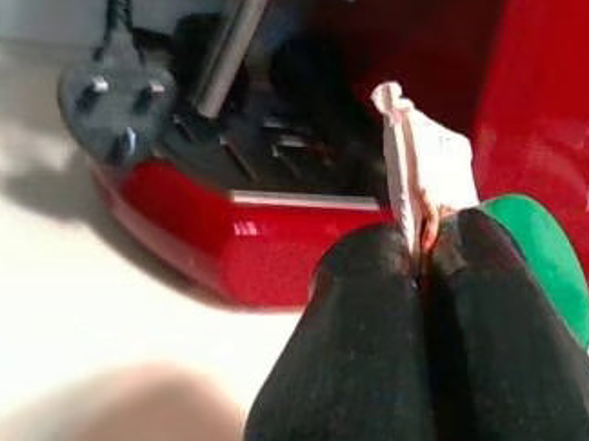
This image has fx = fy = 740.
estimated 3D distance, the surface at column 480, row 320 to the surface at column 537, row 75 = 254 mm.
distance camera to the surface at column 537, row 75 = 296 mm.
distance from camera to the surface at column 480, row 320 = 66 mm.
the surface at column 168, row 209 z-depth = 300 mm.
